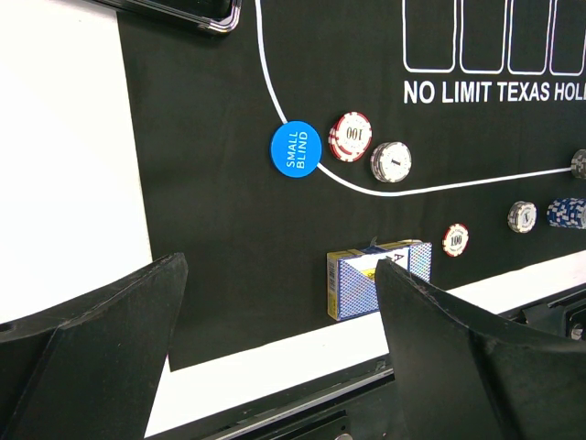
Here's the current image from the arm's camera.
**hey which is further back, the spot at pixel (285, 245) or the spot at pixel (571, 113)**
The spot at pixel (571, 113).

**From where the camera is, is the spot at pixel (248, 111) the more distant one compared to the grey chip located at (391, 162)? (yes/no)**
No.

**Identify the one closer to the camera: the blue small blind button located at (295, 151) or the spot at pixel (67, 281).**
The spot at pixel (67, 281).

**Camera-to-spot at pixel (563, 48) range?**
45.5 centimeters.

**Find the depth of the spot at pixel (92, 204).**
26.9 centimeters.

**Could you work out the distance between the blue small blind button located at (295, 151) and the spot at pixel (92, 204)?**
17.0 centimeters.

